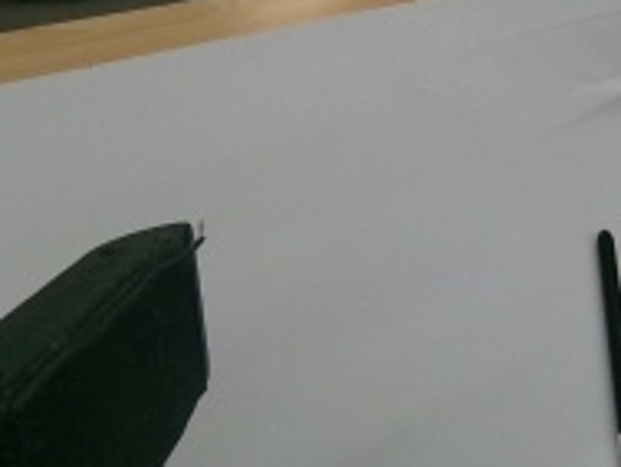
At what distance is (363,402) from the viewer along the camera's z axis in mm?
249

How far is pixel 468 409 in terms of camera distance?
24.3 cm

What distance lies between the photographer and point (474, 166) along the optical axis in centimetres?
34.0

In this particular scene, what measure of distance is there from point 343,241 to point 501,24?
8.85 inches

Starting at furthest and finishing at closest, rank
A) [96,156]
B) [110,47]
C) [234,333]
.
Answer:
[110,47], [96,156], [234,333]

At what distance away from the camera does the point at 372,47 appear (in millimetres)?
425

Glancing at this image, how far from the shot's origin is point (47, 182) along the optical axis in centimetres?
34.1

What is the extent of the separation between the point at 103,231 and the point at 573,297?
0.20 meters

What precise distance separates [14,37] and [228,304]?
28.0 cm

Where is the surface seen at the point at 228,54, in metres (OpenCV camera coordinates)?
(-0.045, -0.102, 0.420)

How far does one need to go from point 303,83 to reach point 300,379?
19.2 centimetres

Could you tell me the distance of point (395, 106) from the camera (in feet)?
1.24

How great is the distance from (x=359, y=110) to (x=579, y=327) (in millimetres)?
170

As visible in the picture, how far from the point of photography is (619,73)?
0.40 meters

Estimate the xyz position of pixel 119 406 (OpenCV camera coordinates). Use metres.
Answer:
(-0.019, 0.017, 0.078)

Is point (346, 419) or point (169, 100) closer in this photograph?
point (346, 419)

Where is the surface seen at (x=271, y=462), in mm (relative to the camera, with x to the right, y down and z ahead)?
(-11, 72, 235)

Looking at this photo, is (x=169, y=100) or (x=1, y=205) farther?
(x=169, y=100)

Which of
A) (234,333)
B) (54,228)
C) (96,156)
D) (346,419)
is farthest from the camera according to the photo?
(96,156)

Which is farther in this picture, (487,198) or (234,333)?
(487,198)

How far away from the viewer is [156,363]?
85mm

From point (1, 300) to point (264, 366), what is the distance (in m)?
0.10

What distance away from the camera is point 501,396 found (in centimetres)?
24.6
